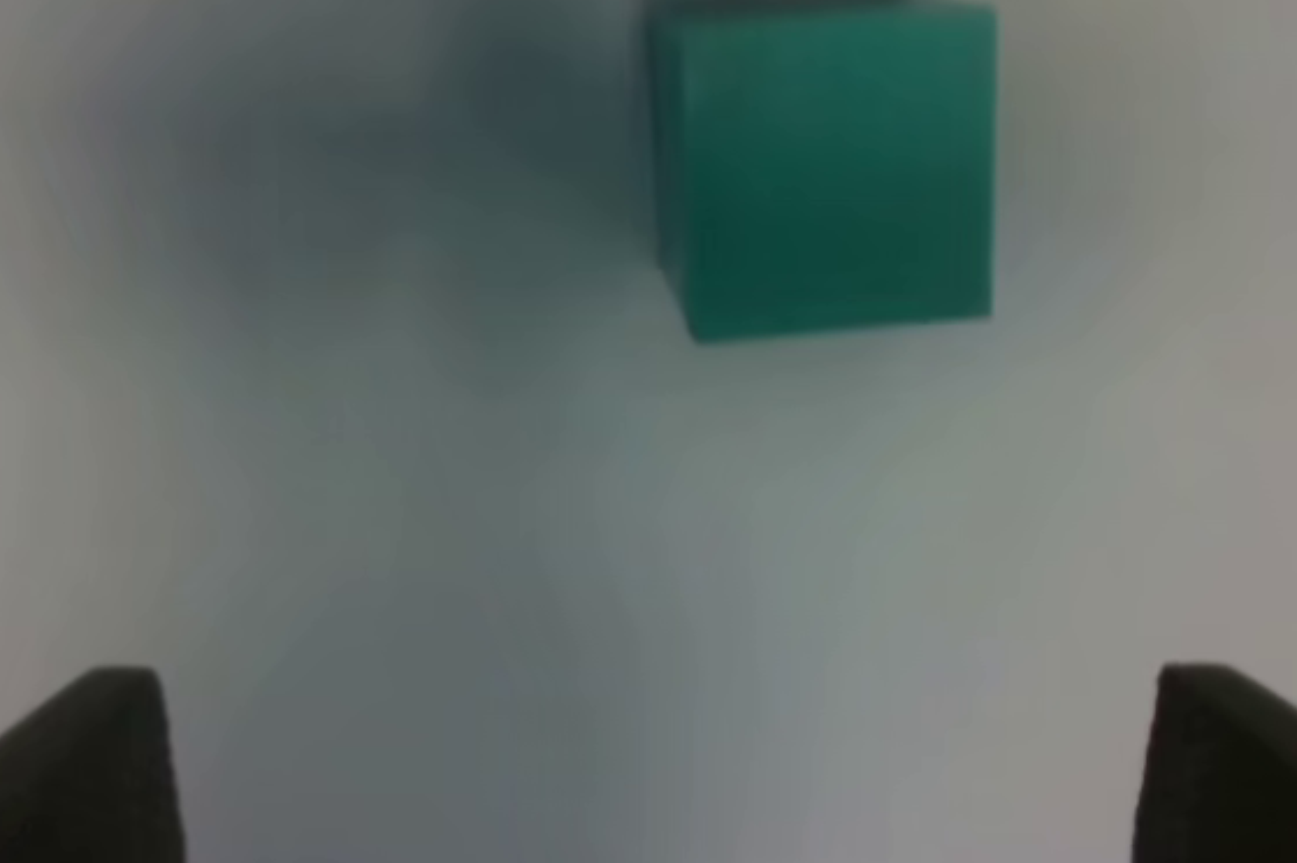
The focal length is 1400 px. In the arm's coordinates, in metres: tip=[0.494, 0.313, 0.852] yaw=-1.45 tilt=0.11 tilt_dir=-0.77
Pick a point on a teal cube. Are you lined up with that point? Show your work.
Teal cube: pixel (822, 128)
Going straight down, the gripper lands at: (617, 430)
Offset right in the image ≈ 0.023 m
Offset up in the image ≈ 0.042 m
Image right, in the arm's axes = (cos(yaw), sin(yaw)) = (cos(-1.45), sin(-1.45)) = (0.121, -0.993)
Image up, in the arm's axes = (-sin(yaw), cos(yaw)) = (0.993, 0.121)
Move = offset right * image right + offset up * image up = 0.023 * (0.121, -0.993) + 0.042 * (0.993, 0.121) = (0.044, -0.018) m
New position = tip + move = (0.494, 0.313) + (0.044, -0.018) = (0.538, 0.295) m
Distance to move = sqrt(0.044^2 + (-0.018)^2) = 0.048 m
Lined up (within 0.02 m)? 0.048 >= 0.02, so no
